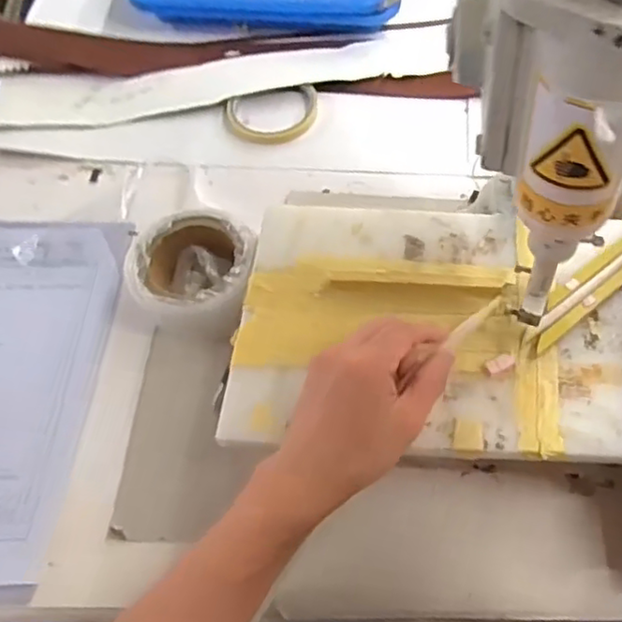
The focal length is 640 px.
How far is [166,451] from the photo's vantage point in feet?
1.71

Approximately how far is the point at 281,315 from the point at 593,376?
0.762ft

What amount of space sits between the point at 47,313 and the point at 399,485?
0.32 metres

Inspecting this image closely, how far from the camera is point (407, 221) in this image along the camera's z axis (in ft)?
1.68

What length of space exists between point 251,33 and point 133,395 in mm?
406

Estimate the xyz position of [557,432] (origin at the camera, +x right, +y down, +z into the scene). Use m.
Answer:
(0.169, 0.083, 0.410)

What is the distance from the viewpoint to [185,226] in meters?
0.57

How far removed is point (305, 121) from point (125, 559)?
0.42 metres

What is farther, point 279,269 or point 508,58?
point 279,269

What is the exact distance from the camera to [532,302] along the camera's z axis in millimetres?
415

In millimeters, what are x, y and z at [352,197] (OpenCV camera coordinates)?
(45, -106, 612)

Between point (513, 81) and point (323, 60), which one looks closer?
point (513, 81)

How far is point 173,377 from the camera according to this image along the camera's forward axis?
54.5 centimetres

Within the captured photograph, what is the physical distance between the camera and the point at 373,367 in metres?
0.39

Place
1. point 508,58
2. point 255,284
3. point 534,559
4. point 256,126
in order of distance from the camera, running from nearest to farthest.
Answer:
point 508,58
point 534,559
point 255,284
point 256,126

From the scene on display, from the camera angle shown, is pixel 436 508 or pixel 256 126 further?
pixel 256 126

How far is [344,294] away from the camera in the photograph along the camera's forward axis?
1.594ft

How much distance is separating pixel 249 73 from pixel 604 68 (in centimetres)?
49.8

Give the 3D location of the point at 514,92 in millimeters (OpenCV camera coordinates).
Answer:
(93, -99, 279)

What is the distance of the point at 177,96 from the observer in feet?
2.23

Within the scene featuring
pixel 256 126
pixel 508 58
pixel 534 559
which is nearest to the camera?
pixel 508 58

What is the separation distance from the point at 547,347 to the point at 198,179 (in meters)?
0.36

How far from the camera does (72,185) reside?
65.7 cm
